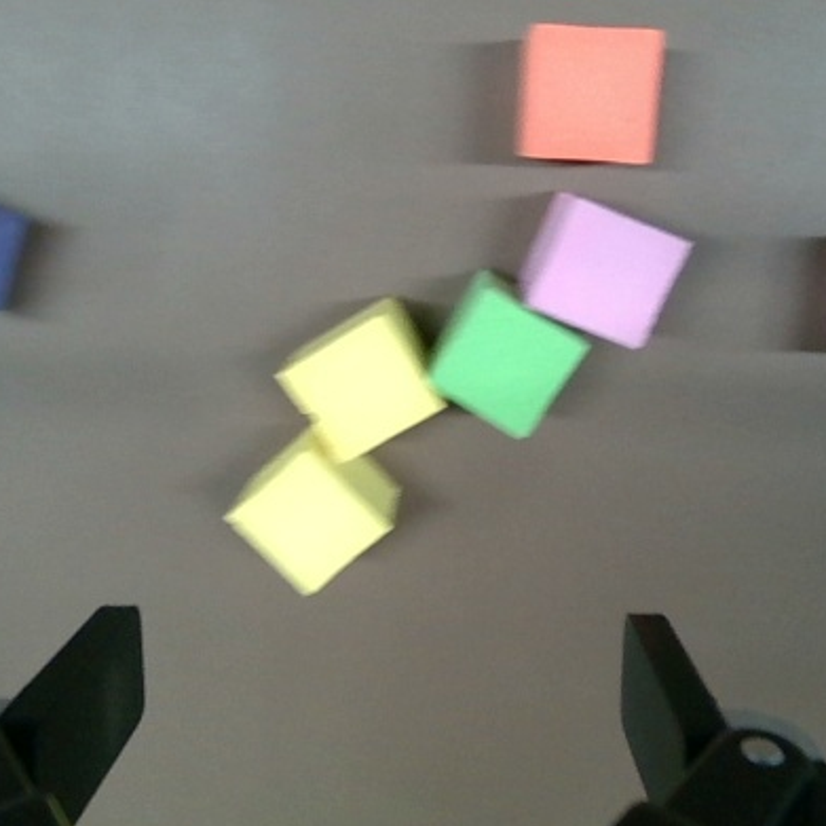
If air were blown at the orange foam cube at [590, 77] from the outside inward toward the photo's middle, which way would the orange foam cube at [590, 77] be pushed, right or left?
Left.
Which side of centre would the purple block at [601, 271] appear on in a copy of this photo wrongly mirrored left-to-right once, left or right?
Left.
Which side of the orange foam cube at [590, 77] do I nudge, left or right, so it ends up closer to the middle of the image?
Right.
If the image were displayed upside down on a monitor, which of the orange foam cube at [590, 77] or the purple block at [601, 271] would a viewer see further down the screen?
The orange foam cube.
